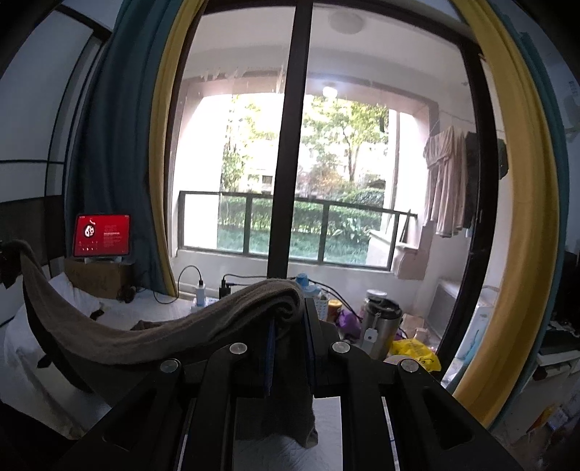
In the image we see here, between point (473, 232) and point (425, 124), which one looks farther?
point (425, 124)

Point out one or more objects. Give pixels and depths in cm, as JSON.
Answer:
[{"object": "garment", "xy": [152, 337], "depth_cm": 10.8}]

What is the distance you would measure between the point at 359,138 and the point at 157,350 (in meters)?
1.922

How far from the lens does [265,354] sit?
0.078 m

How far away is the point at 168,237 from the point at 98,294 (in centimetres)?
35.1

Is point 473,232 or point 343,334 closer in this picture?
point 343,334

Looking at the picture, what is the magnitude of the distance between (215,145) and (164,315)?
1.709m

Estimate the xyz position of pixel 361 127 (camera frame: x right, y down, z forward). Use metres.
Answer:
(0.620, -1.001, 1.590)

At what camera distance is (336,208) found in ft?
6.304

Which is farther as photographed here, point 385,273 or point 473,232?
point 385,273

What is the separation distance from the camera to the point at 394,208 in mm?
2008

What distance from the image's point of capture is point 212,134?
179.6 centimetres

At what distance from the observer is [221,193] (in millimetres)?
2109

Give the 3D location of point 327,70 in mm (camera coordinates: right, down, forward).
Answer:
(351, -1532, 1458)

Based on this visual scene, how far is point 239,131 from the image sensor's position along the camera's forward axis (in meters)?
1.727

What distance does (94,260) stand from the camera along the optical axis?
569 mm

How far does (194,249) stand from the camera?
7.430 feet

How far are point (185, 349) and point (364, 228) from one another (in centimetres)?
207.0
